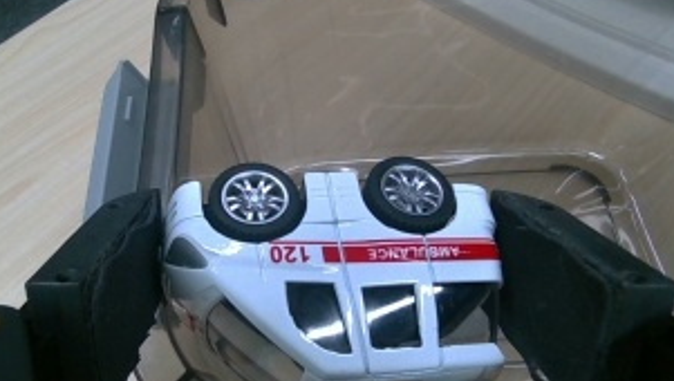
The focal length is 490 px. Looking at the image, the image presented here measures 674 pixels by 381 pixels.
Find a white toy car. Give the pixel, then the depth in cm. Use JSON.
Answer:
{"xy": [337, 283], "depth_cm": 8.4}

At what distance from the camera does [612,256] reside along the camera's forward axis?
7.9 cm

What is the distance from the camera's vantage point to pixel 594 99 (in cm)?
30.7

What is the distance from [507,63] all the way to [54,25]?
1.013 ft

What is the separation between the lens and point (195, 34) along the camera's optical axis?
16.3 cm

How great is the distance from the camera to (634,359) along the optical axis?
2.91 inches

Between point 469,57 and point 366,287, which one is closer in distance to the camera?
point 366,287

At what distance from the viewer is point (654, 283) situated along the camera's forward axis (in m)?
0.072

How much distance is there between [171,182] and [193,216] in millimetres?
24

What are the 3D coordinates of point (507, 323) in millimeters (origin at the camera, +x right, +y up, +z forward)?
(31, -25, 94)

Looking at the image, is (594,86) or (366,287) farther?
(594,86)

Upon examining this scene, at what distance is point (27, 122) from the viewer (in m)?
0.286

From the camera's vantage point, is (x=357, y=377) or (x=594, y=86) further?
(x=594, y=86)

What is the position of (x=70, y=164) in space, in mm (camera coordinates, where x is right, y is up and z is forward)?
(-158, 15, 272)

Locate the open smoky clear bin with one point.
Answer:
(178, 75)

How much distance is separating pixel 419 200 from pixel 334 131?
0.645ft

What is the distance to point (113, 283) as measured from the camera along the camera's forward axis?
0.231 ft

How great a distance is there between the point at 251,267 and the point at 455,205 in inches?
1.59

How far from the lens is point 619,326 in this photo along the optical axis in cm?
7.2
